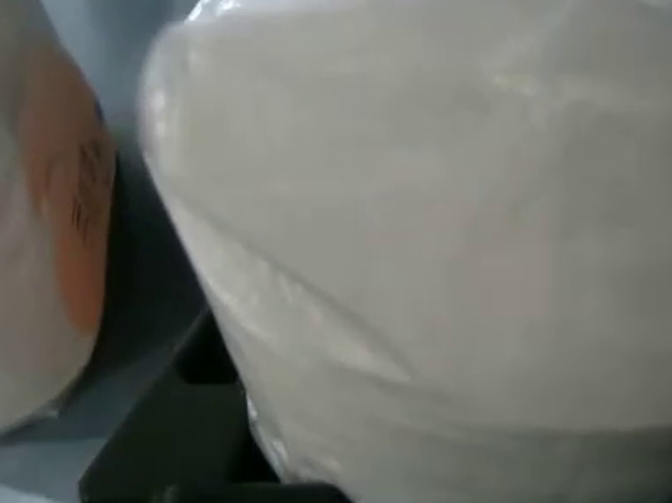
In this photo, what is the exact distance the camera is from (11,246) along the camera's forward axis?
0.180 meters

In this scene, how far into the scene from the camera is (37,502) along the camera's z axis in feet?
0.564

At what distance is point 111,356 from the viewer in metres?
0.200

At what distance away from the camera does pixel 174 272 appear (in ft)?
0.699

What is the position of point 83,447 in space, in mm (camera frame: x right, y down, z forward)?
(-72, 57, 180)

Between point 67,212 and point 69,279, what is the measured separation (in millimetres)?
23

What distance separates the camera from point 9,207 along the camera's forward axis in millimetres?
179

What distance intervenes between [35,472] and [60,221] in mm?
77

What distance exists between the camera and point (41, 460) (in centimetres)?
17.9

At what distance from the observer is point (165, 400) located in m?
0.086

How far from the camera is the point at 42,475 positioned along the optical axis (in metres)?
0.176

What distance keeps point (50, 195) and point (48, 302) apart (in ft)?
0.113

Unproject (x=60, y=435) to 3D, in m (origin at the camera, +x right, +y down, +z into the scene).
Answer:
(-0.080, 0.054, 0.183)

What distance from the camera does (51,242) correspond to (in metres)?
0.196

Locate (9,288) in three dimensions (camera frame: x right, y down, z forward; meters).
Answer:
(-0.093, 0.011, 0.181)

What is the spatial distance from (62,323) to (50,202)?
3.9cm
